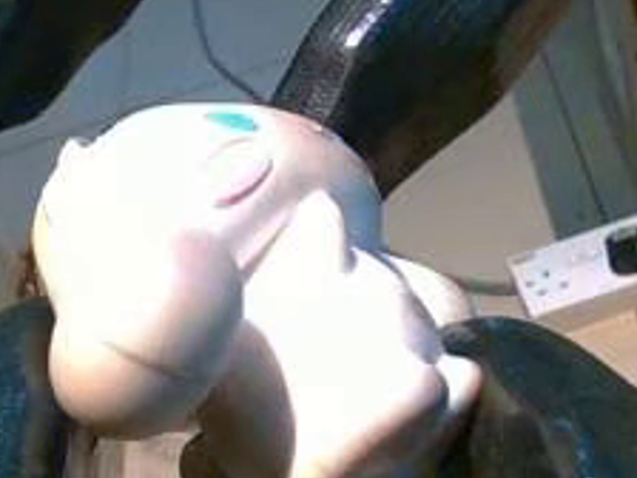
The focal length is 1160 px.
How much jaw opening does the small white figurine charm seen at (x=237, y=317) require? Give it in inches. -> In reality, the small white figurine charm seen at (x=237, y=317) is 1.5 inches wide.
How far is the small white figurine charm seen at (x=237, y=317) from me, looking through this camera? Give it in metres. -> Relative to the camera, the small white figurine charm seen at (x=237, y=317) sits at a depth of 0.083 metres.
